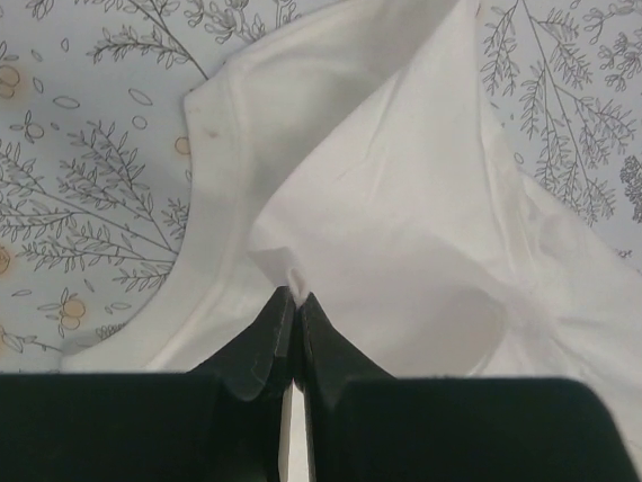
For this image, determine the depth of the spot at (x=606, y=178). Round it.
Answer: 28 cm.
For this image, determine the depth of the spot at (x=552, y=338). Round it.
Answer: 29 cm.
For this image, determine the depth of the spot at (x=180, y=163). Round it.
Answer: 21 cm.
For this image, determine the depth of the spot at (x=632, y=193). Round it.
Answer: 29 cm.
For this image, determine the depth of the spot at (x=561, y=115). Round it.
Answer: 26 cm.
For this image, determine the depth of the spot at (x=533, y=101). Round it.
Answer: 25 cm.
